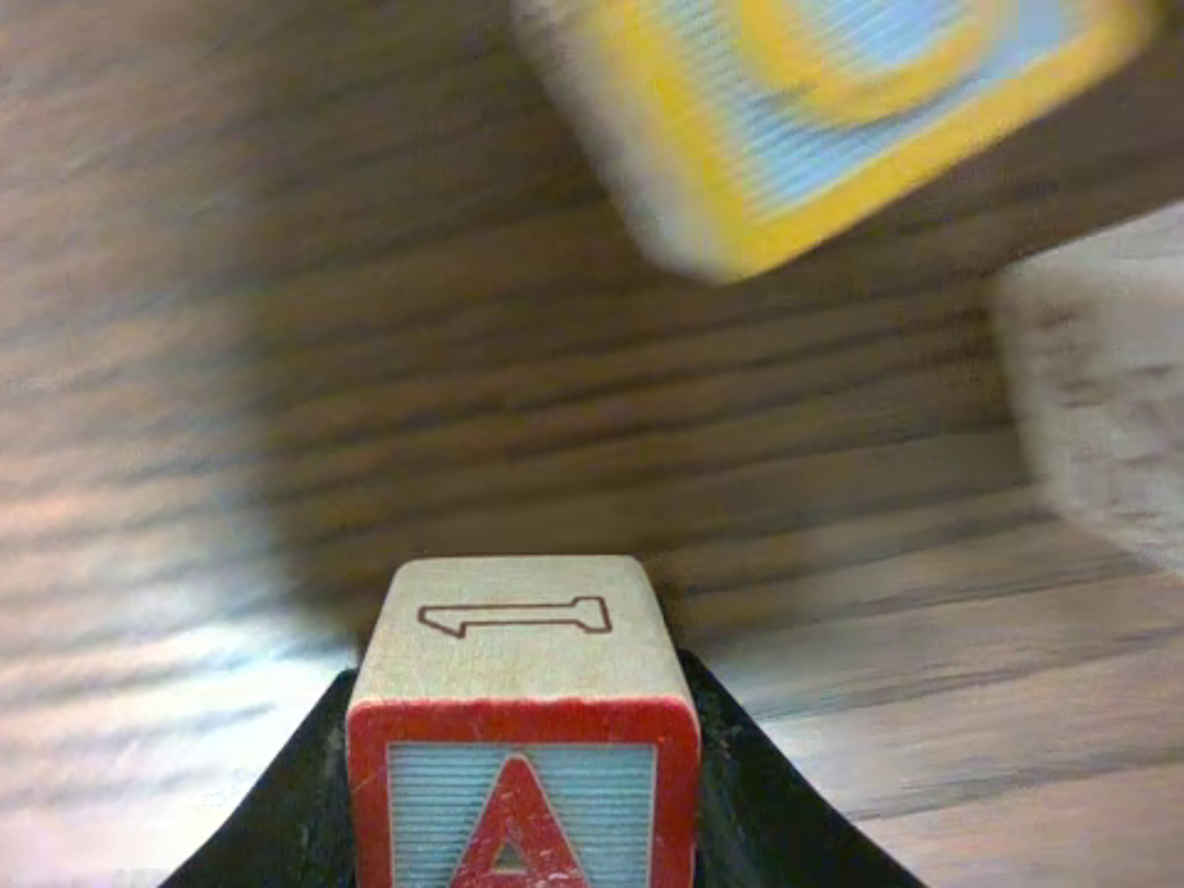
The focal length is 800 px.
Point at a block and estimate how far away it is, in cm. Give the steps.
Location: (519, 714)
Edge pixels: (349, 722), (696, 722)
Apparent size = 696 - 349 = 347 px
True size ≈ 3.0 cm
Distance from the camera = focal length × true size / apparent size = 800 × 3.0 / 347 = 6.9 cm
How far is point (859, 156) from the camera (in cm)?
5.3
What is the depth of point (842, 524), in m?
0.092
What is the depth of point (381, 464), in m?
0.092
